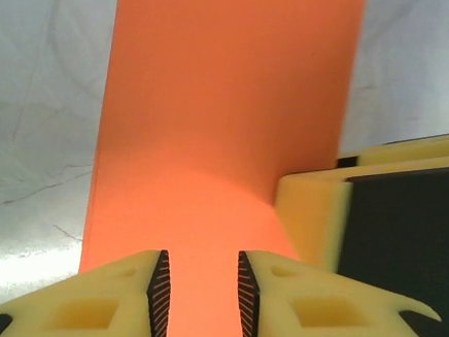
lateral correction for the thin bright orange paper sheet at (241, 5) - right
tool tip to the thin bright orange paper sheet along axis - 6.7 cm
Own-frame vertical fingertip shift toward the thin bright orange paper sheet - up
